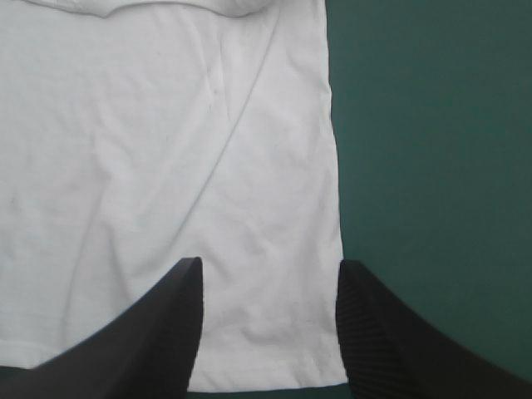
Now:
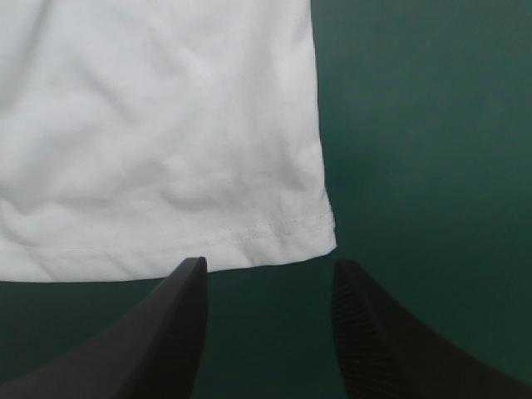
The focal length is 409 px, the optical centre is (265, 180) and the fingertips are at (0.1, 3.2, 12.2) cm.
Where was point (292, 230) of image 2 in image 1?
[327, 361]
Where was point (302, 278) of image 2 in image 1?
out of view
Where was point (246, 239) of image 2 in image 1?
[296, 367]
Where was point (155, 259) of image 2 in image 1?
[235, 378]
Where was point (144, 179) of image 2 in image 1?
[233, 320]
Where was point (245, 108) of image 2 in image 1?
[300, 278]
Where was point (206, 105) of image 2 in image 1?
[276, 274]
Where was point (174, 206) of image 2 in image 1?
[250, 340]
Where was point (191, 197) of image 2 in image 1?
[262, 334]
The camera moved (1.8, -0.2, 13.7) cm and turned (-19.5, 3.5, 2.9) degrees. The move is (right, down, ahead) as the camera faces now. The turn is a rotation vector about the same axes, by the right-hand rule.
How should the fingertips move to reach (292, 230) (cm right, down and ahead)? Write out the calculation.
Same point in image 1: (327, 361)
Lens distortion: small
With the camera's turn undone = (327, 361) rotated by (19.5, -3.5, -2.9) degrees = (302, 208)
Parallax in y = 208 - 230 = -22 px
Pixels from centre = 208 - 180 = 28 px
Depth = (focal length * move down - pixels from centre * move ahead) / parallax = (409 * (-0.2) - 28 * 13.7) / (-22) = (-81.8 - 383.6) / (-22) = -465.4 / (-22) = 21.2 cm
Right of the camera = (x - centre x) * depth / focal length = (292 - 265) * 21.2 / 409 = 1.4 cm
Down from the camera = (y - centre y) * depth / focal length = (230 - 180) * 21.2 / 409 = 2.6 cm
Offset = (right, down, depth) - fingertips = (1.4, 2.6, 21.2) - (0.1, 3.2, 12.2) = (1.3, -0.6, 9.0) cm
Between the fingers? no
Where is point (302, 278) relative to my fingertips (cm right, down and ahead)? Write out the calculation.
Same point in image 1: out of view, so can't triangulate
Depth ≈ 22.1 cm
Right of the camera = (x - centre x) * depth / focal length = (302 - 265) * 22.1 / 409 = 2.0 cm
Down from the camera = (y - centre y) * depth / focal length = (278 - 180) * 22.1 / 409 = 5.3 cm
Offset = (right, down, depth) - fingertips = (2.0, 5.3, 22.1) - (0.1, 3.2, 12.2) = (1.9, 2.1, 9.9) cm
Between the fingers? no
